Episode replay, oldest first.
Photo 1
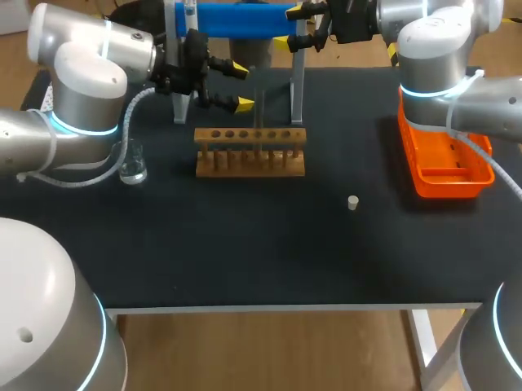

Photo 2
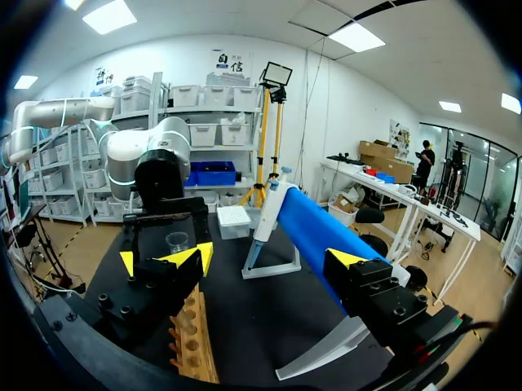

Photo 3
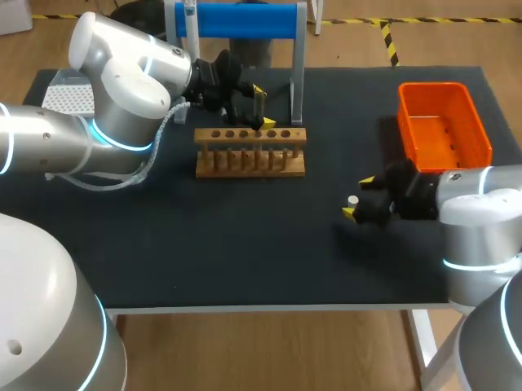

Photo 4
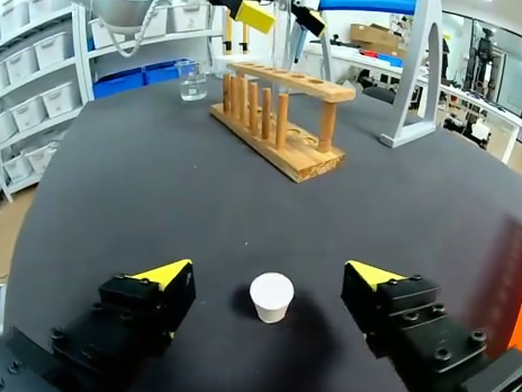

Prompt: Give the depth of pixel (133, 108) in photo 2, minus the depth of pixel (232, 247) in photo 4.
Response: 1.12 m

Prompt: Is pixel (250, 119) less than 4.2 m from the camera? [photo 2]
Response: yes

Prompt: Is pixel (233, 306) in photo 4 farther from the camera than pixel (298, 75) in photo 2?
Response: no

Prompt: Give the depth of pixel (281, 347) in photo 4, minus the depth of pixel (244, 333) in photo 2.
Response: -0.15 m

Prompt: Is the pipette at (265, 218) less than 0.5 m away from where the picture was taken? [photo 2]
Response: yes

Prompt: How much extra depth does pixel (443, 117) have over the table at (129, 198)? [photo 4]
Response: around 2.16 m

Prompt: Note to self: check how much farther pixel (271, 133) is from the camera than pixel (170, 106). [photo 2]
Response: around 0.75 m

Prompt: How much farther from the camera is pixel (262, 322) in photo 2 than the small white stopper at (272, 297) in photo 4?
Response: 0.18 m

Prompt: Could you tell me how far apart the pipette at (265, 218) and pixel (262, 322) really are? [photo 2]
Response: around 0.23 m

